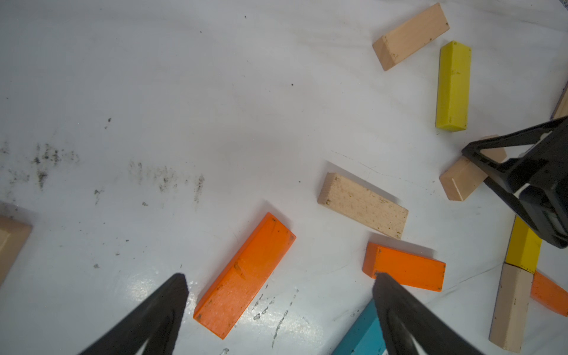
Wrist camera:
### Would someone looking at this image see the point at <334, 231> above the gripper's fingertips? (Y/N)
Y.

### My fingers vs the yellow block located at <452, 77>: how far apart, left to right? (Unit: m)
0.185 m to the right.

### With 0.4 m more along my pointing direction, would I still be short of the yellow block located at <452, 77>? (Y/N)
N.

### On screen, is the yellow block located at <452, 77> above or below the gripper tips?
Above.

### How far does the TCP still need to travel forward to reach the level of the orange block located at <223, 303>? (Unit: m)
0.028 m.

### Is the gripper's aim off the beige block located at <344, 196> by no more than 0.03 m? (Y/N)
N.

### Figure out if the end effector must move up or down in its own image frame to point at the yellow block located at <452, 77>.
Up.

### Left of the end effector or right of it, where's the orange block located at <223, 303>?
Left.

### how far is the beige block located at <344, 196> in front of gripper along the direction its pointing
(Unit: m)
0.086 m.

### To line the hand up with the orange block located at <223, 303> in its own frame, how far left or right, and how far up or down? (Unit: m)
0.043 m to the left / 0.059 m down.

